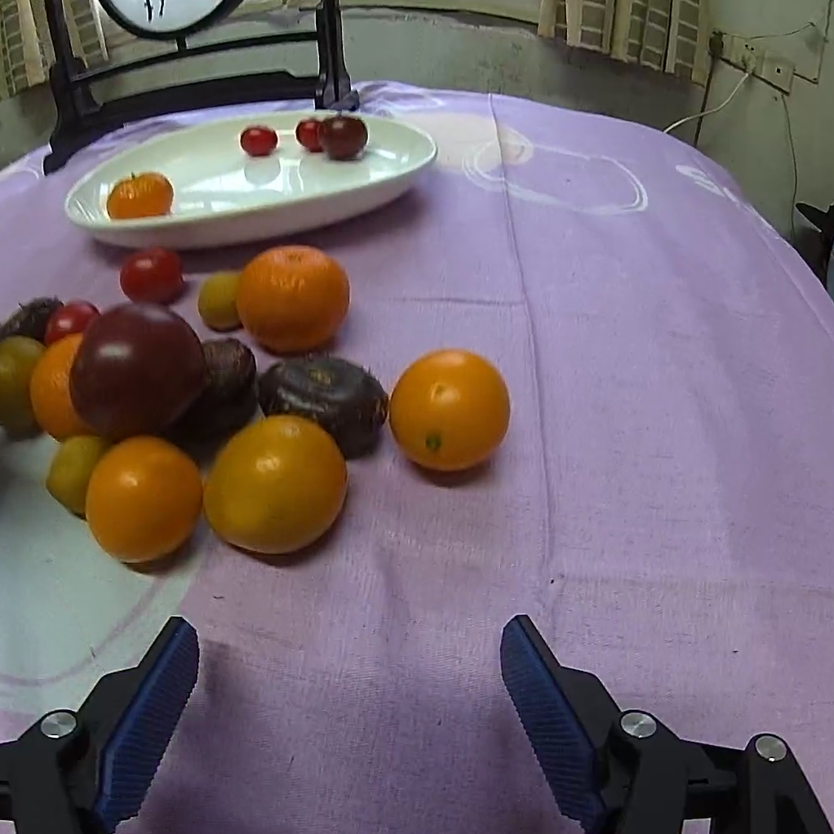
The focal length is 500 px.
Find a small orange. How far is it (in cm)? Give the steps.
Position in the image: (450, 406)
Endpoints: (450, 349), (450, 470)
Apparent span = 470 - 349 = 121 px
Real span ≈ 3.7 cm
Distance = focal length × real span / apparent span = 500 × 3.7 / 121 = 15.3 cm
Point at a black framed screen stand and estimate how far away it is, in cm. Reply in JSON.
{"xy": [83, 119], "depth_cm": 44.2}
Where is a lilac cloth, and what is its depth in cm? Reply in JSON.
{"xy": [708, 506], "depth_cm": 14.3}
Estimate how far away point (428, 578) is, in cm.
14.0
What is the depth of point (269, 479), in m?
0.124
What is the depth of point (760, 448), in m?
0.156
